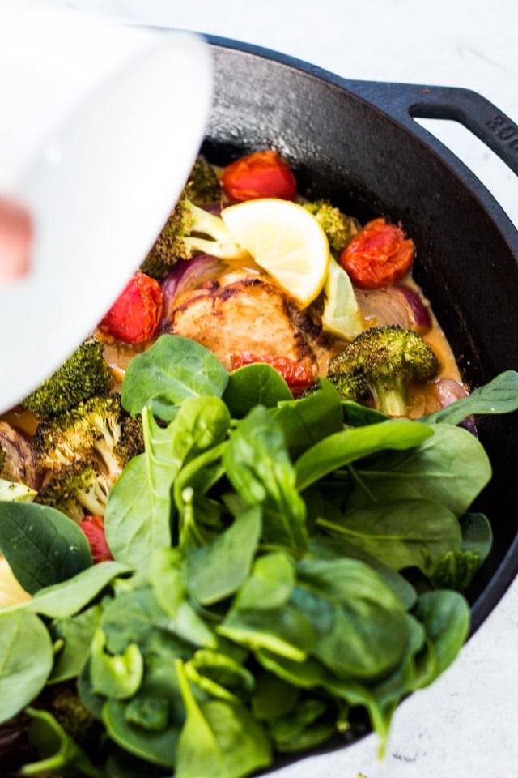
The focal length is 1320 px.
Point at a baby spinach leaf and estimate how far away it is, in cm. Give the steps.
Pixel: (158, 476)
Edges: (114, 556), (205, 397)
Span in pixels = √((205 − 114)² + (556 − 397)²) = 183 px
Physical span ≈ 6.1 cm
Distance from the camera = focal length × physical span / span in pixels = 1320 × 6.1 / 183 = 44.0 cm
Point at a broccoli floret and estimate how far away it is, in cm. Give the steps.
Pixel: (384, 365)
Edges: (328, 370), (439, 361)
Span in pixels = √((439 − 328)² + (370 − 361)²) = 111 px
Physical span ≈ 4.4 cm
Distance from the camera = focal length × physical span / span in pixels = 1320 × 4.4 / 111 = 52.3 cm
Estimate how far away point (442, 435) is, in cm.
44.6
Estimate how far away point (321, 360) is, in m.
0.546
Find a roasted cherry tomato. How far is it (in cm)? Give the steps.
Pixel: (282, 367)
Edges: (235, 354), (314, 382)
Span in pixels = √((314 − 235)² + (382 − 354)²) = 84 px
Physical span ≈ 3.4 cm
Distance from the camera = focal length × physical span / span in pixels = 1320 × 3.4 / 84 = 53.4 cm
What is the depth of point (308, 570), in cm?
39.1
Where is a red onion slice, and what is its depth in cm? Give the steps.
Pixel: (395, 308)
Edges: (356, 296), (430, 318)
Span in pixels = √((430 − 356)² + (318 − 296)²) = 77 px
Physical span ≈ 3.3 cm
Distance from the camera = focal length × physical span / span in pixels = 1320 × 3.3 / 77 = 56.6 cm
